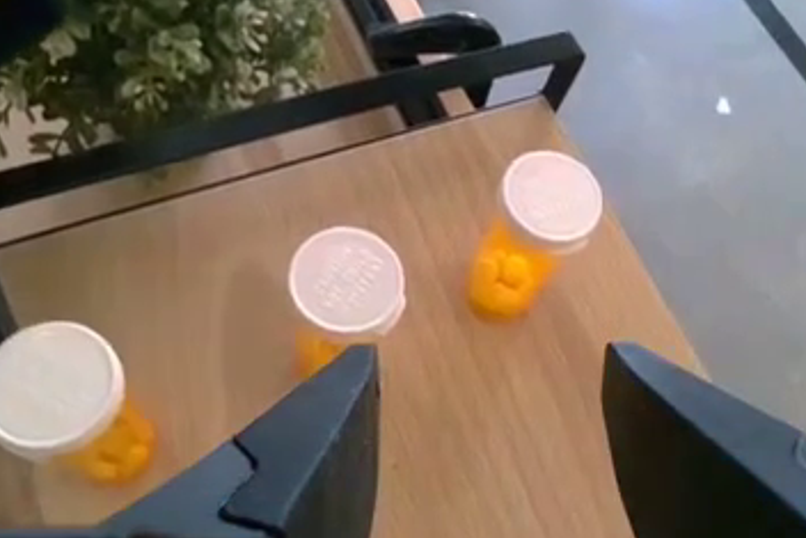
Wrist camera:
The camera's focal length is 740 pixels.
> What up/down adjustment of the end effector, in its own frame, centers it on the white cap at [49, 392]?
Down: 2.3 cm
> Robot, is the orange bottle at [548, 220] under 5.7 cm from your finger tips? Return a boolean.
False
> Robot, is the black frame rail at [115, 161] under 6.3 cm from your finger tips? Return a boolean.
False
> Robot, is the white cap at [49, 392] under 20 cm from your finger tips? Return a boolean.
True
